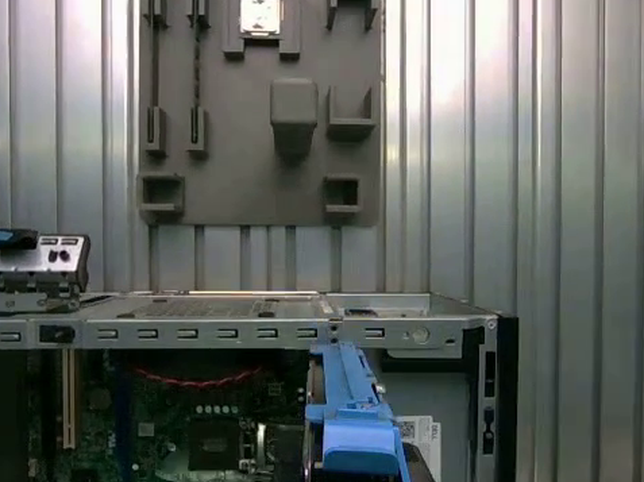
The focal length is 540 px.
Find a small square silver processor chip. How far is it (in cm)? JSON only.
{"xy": [258, 10], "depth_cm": 44.5}
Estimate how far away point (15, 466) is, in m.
0.432
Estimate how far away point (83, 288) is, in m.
0.340
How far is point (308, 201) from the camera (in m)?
0.465
